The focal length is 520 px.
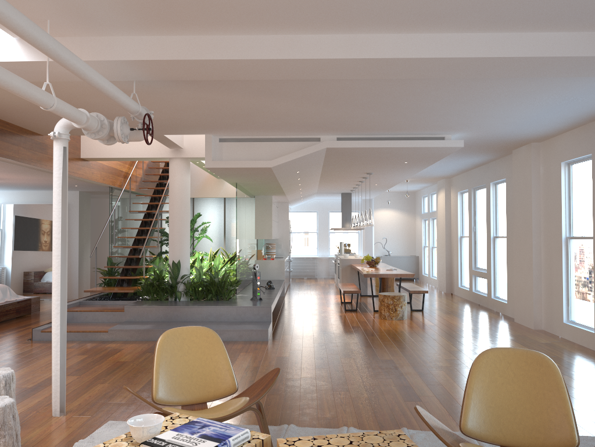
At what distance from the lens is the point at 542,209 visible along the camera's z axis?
24.4 feet

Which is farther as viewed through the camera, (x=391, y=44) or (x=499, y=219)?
(x=499, y=219)

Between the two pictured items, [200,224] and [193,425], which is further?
[200,224]

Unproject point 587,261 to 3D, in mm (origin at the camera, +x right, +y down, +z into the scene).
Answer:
(3593, 465, 6393)

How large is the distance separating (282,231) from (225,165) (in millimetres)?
7389

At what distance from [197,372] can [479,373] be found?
1.78m

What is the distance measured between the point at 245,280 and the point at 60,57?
728 cm

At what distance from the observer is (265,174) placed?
766 cm

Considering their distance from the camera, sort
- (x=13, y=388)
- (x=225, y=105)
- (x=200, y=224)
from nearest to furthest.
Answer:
(x=13, y=388), (x=225, y=105), (x=200, y=224)

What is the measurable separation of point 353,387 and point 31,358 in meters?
3.67

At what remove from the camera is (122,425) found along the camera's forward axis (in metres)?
3.72

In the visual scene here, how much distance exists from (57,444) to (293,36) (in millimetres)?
3194

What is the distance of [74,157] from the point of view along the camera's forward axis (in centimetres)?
777

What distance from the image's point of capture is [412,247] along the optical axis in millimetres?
16100

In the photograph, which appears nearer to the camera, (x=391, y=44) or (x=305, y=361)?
(x=391, y=44)

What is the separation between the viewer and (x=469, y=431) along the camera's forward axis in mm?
2666

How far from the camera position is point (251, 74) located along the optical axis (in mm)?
4043

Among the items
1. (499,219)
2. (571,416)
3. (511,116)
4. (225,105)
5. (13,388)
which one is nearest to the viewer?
(571,416)

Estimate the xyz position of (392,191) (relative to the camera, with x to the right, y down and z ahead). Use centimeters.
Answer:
(289, -98, 1569)

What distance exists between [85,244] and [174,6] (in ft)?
31.0

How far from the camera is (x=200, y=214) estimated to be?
11408 mm

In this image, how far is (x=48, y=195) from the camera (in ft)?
37.0

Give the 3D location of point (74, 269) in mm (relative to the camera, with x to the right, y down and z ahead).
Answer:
(-4853, 993, 11221)
